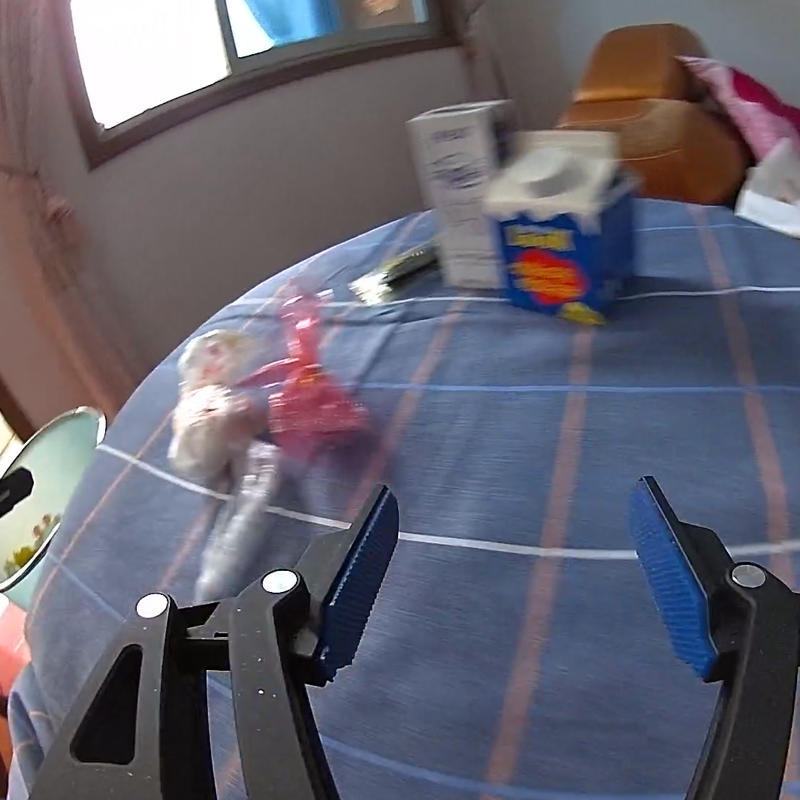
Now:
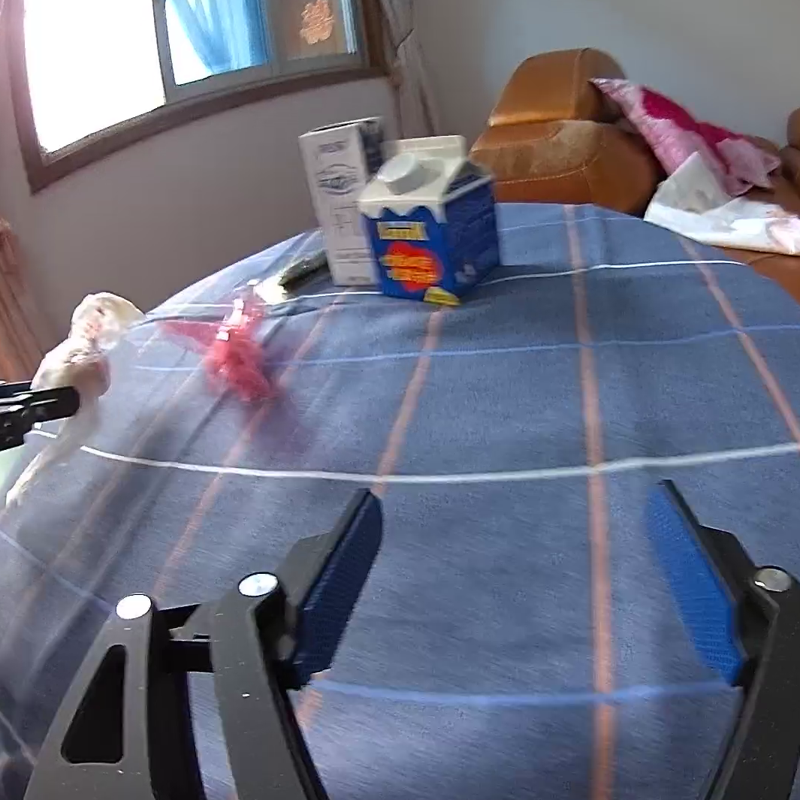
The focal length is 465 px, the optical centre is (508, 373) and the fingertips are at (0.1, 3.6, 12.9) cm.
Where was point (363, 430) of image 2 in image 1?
[521, 487]
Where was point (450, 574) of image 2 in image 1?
[638, 668]
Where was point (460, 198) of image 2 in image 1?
[612, 207]
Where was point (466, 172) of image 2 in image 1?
[614, 175]
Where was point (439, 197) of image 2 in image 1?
[588, 204]
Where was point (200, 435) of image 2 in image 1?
[309, 477]
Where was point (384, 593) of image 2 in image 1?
[568, 691]
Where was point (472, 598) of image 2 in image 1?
[663, 695]
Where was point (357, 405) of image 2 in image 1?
[507, 452]
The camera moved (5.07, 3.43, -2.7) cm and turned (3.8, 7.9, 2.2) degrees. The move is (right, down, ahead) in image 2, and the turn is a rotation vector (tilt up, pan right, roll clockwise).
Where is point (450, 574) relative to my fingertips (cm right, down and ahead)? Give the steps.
Match in image 1: (638, 668)
Lens distortion: too large to triangulate
Depth ≈ 15.1 cm
Right of the camera ≈ -2.0 cm
Down from the camera ≈ 7.0 cm
Offset = (right, down, depth) − fingertips = (-2.0, 7.0, 15.1) − (0.1, 3.6, 12.9) = (-2.1, 3.4, 2.2) cm
Between the fingers? no
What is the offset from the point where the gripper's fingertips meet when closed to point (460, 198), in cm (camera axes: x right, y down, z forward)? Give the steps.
Match in image 1: (612, 207)
Lens distortion: too large to triangulate
Depth ≈ 28.8 cm
Right of the camera ≈ -3.2 cm
Down from the camera ≈ -11.4 cm
Offset = (right, down, depth) − fingertips = (-3.2, -11.4, 28.8) − (0.1, 3.6, 12.9) = (-3.3, -15.0, 15.9) cm
Between the fingers? no
